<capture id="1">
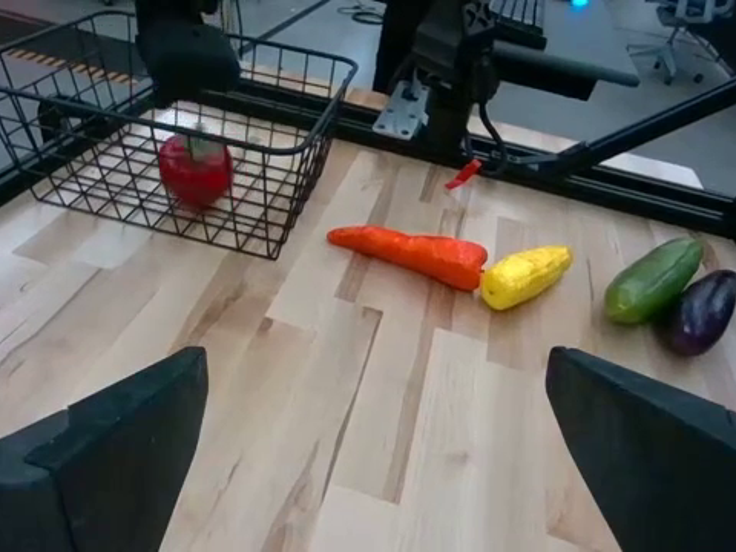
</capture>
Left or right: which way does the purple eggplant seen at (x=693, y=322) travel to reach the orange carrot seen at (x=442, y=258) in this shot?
left

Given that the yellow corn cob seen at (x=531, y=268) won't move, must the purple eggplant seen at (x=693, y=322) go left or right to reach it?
left

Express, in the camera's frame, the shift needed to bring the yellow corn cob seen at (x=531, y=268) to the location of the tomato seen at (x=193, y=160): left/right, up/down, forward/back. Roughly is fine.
left 294 mm, up 98 mm, forward 23 mm

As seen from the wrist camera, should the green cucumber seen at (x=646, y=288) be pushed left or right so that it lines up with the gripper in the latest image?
left

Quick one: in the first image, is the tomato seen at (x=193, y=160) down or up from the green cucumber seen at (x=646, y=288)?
up

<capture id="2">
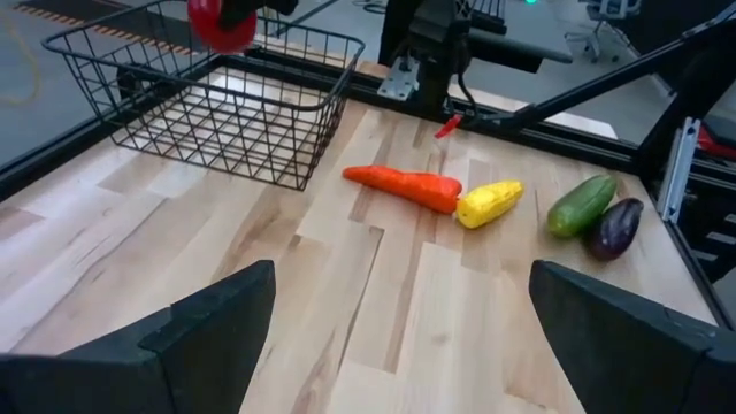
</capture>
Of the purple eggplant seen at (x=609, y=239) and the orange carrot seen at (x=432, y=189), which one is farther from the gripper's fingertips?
the purple eggplant

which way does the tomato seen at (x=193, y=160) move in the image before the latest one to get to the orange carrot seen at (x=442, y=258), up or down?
down

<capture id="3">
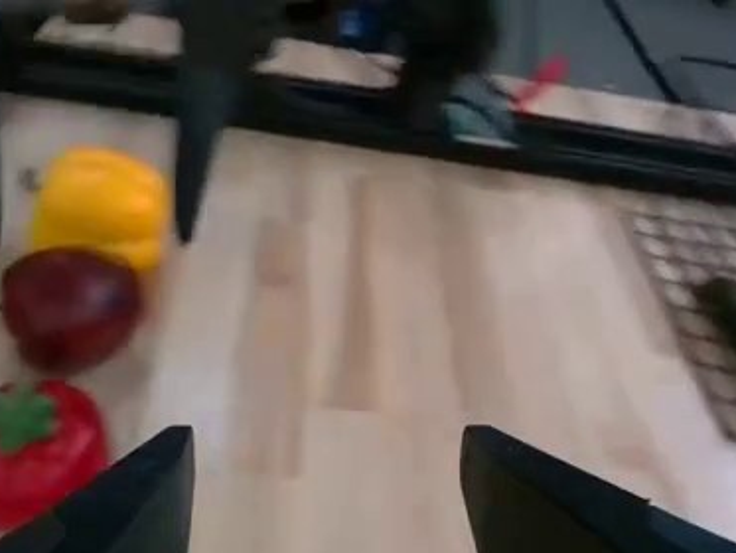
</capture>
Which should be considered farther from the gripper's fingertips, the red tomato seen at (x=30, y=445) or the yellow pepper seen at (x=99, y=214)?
the yellow pepper

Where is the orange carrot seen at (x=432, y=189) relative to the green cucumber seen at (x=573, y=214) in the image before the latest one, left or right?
left

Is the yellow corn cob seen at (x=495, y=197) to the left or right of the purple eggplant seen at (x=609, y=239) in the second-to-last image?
left

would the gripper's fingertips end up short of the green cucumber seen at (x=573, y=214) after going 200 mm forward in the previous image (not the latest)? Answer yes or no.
yes

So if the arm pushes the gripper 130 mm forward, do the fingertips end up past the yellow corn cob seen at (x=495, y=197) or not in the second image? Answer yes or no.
no

